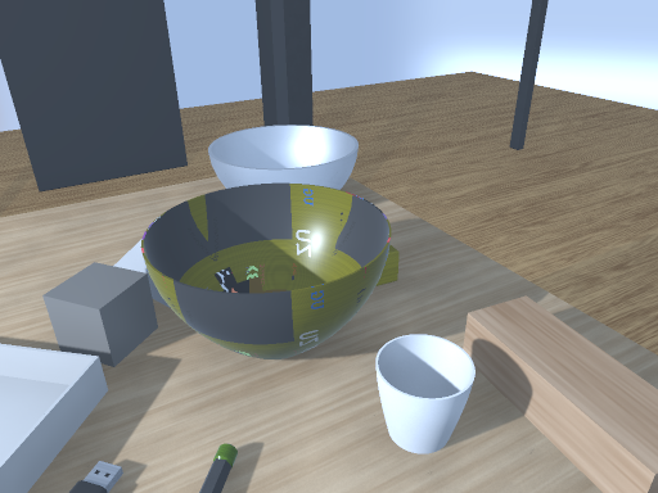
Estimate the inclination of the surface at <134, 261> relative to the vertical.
0 deg

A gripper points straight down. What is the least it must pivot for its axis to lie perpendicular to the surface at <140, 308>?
90 deg

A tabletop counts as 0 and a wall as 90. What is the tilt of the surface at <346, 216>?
77 deg

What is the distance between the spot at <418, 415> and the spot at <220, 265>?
6.8 inches

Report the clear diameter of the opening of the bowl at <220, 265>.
5.3 inches

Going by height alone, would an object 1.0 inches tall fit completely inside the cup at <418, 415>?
yes

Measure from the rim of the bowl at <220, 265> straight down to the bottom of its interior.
2.6 inches

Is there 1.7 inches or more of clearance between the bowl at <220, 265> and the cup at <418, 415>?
no

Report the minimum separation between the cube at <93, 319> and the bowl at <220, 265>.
0.6 inches

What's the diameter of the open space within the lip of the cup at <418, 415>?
1.7 inches

